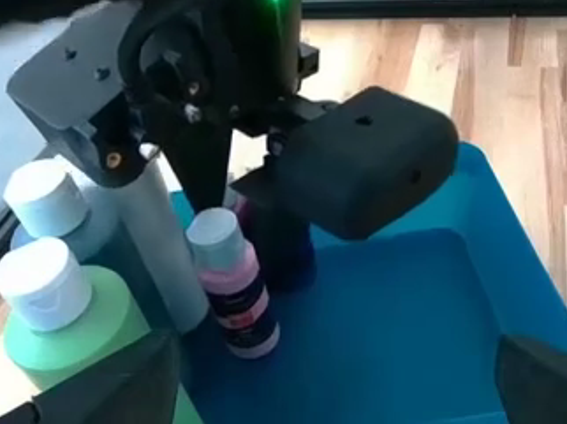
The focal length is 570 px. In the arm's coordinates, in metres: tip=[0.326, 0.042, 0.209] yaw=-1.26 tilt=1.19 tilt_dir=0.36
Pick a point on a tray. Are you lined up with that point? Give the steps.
Tray: pixel (365, 405)
Where the gripper would land if lowered straight down: below the image
Error right in the image ≈ 0.010 m
Error up in the image ≈ 0.112 m
Image right, in the arm's axes = (cos(yaw), sin(yaw)) = (cos(-1.26), sin(-1.26)) = (0.306, -0.952)
Image up, in the arm's axes = (-sin(yaw), cos(yaw)) = (0.952, 0.306)
Move = error right × image right + error up × image up = 0.010 × (0.306, -0.952) + 0.112 × (0.952, 0.306) = (0.110, 0.025) m
Goal = tip + move = (0.326, 0.042) + (0.110, 0.025) = (0.436, 0.067) m
Length of the move = √(0.110² + 0.025²) = 0.113 m
Lined up (within 0.02 m)? 0.113 ≥ 0.02, so no
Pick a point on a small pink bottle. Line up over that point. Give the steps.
Small pink bottle: pixel (224, 255)
Where the gripper would land if lowered straight down: below the image
Error right in the image ≈ -0.054 m
Error up in the image ≈ 0.145 m
Image right, in the arm's axes = (cos(yaw), sin(yaw)) = (cos(-1.26), sin(-1.26)) = (0.306, -0.952)
Image up, in the arm's axes = (-sin(yaw), cos(yaw)) = (0.952, 0.306)
Move = error right × image right + error up × image up = -0.054 × (0.306, -0.952) + 0.145 × (0.952, 0.306) = (0.122, 0.096) m
Goal = tip + move = (0.326, 0.042) + (0.122, 0.096) = (0.448, 0.138) m
Length of the move = √(0.122² + 0.096²) = 0.155 m
Lined up before the move (within 0.02 m)? 0.155 ≥ 0.02, so no
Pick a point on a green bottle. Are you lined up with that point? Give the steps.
Green bottle: pixel (76, 319)
Where the gripper would land if lowered straight down: below the image
Error right in the image ≈ -0.094 m
Error up in the image ≈ 0.068 m
Image right, in the arm's axes = (cos(yaw), sin(yaw)) = (cos(-1.26), sin(-1.26)) = (0.306, -0.952)
Image up, in the arm's axes = (-sin(yaw), cos(yaw)) = (0.952, 0.306)
Move = error right × image right + error up × image up = -0.094 × (0.306, -0.952) + 0.068 × (0.952, 0.306) = (0.036, 0.110) m
Goal = tip + move = (0.326, 0.042) + (0.036, 0.110) = (0.362, 0.152) m
Length of the move = √(0.036² + 0.110²) = 0.116 m
Lined up (within 0.02 m)? 0.116 ≥ 0.02, so no
